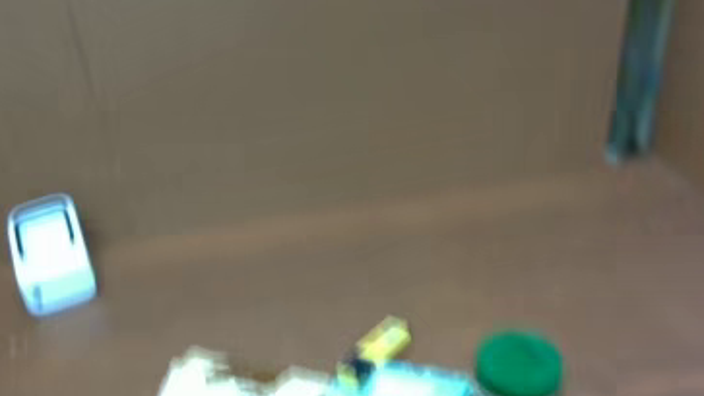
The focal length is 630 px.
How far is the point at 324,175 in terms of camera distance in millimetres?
869

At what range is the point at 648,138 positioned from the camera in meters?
0.923

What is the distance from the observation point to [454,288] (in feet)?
2.396

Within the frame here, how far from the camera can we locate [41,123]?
76.3cm

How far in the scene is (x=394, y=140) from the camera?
2.813ft

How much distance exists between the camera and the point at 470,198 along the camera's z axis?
0.886 m

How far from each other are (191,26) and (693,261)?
61.4cm

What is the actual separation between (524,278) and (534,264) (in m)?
0.028

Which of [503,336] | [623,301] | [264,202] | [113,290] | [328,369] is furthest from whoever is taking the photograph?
[264,202]

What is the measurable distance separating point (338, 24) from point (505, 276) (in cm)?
34.9

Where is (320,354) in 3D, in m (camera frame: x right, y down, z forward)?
(-0.034, 0.162, 0.656)

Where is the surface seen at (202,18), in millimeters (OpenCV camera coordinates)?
(-178, -214, 733)

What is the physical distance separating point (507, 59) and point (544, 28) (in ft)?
0.174

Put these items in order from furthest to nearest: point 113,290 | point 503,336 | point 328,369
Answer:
1. point 113,290
2. point 328,369
3. point 503,336

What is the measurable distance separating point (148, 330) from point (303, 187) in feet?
0.961

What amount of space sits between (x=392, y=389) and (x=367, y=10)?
0.434 m

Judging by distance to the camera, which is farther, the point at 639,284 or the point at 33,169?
the point at 33,169

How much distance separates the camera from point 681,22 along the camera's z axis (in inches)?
32.42

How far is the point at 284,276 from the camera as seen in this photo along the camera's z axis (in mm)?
774

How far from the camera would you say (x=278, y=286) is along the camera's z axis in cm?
75.6

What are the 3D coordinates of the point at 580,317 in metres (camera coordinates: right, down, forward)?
(0.225, 0.120, 0.679)

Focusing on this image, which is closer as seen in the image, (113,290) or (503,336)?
(503,336)
